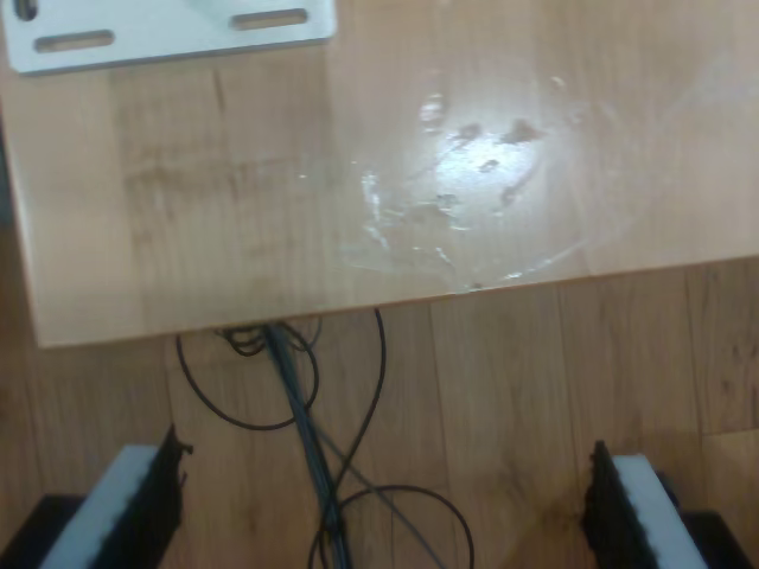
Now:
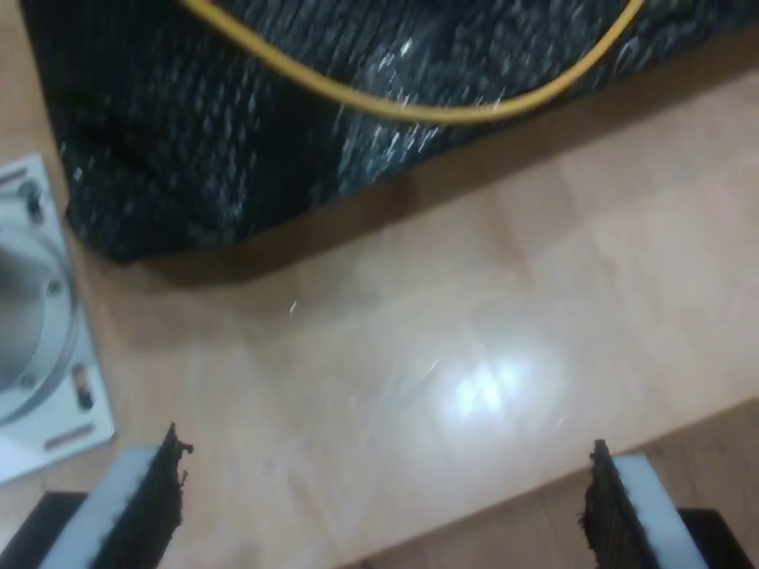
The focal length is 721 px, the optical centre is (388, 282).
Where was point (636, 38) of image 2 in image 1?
out of view
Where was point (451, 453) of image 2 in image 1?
out of view
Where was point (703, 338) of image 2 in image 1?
out of view
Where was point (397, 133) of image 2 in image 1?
out of view
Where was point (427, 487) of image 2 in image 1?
[723, 204]
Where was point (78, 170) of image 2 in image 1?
out of view
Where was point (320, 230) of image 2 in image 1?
out of view
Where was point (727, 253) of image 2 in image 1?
out of view
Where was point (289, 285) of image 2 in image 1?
out of view
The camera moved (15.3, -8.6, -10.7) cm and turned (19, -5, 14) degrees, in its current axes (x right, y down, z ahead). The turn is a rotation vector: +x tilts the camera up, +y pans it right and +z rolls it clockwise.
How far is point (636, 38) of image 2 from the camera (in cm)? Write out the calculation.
Match in image 1: out of view, so can't triangulate
Depth ≈ 37.1 cm
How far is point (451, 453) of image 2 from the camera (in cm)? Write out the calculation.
Match in image 1: out of view, so can't triangulate
Depth ≈ 41.8 cm
